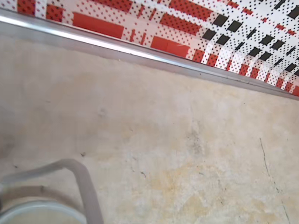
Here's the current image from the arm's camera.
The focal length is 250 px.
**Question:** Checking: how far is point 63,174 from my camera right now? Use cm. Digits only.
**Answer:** 28.1

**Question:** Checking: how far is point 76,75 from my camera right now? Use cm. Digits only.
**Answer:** 34.2

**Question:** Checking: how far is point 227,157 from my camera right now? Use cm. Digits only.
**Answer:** 36.5

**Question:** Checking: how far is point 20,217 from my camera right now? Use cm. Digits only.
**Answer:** 25.1

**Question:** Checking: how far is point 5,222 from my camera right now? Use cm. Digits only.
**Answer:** 24.6

